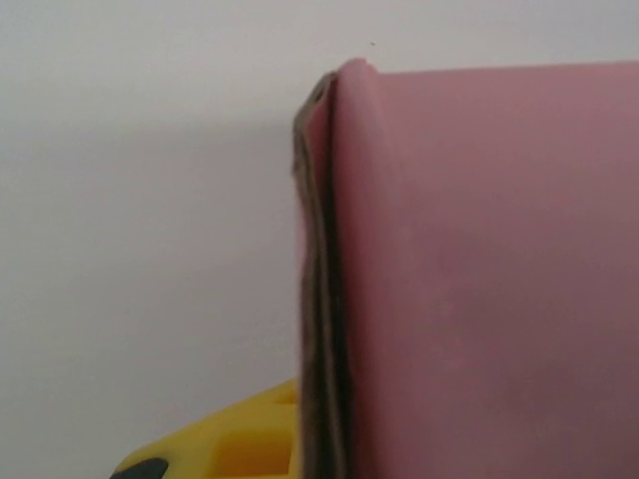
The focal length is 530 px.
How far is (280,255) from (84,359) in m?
0.092

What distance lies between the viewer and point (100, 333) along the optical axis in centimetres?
21.4

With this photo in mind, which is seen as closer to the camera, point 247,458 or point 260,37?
point 247,458

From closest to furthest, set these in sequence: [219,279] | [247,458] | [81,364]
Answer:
[247,458] < [81,364] < [219,279]

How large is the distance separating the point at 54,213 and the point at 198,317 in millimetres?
80

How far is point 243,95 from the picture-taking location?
29.2 cm

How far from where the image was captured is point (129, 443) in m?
0.198

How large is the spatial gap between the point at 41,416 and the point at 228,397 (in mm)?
67

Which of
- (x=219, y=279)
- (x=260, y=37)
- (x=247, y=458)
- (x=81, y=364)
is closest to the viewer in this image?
(x=247, y=458)

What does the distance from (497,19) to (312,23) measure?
148 millimetres

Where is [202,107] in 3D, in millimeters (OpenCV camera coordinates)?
(-63, -71, 283)

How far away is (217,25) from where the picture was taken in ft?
1.039

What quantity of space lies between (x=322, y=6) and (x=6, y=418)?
0.958 ft

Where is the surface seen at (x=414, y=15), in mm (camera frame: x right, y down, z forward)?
(68, -158, 364)

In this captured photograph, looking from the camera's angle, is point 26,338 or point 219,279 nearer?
point 26,338

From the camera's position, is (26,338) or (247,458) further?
(26,338)

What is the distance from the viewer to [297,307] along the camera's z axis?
9.30 inches

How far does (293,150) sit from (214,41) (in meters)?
0.093

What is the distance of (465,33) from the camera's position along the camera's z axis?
36.6 centimetres

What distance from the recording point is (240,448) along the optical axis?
0.073 meters

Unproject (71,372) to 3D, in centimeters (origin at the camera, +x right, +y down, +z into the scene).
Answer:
(-9.4, 5.0, 20.5)

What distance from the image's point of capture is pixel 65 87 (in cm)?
27.0

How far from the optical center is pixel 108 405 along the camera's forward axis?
202 millimetres
